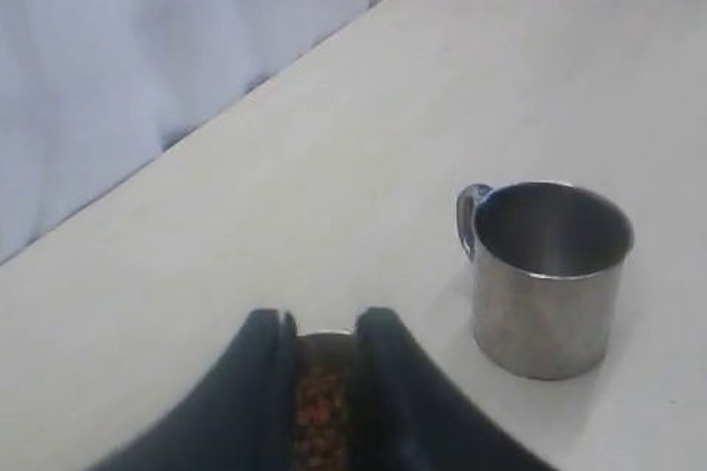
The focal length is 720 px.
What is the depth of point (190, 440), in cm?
7.4
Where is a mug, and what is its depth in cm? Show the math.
Pixel: (547, 246)
Opposite edges: (544, 181), (544, 379)
Size in the image = 379 - 181 = 198 px
True size: about 11.0 cm
Depth = focal length * true size / size in the image = 720 * 11.0 / 198 = 40.0 cm
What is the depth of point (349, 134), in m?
0.63
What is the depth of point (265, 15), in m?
0.70
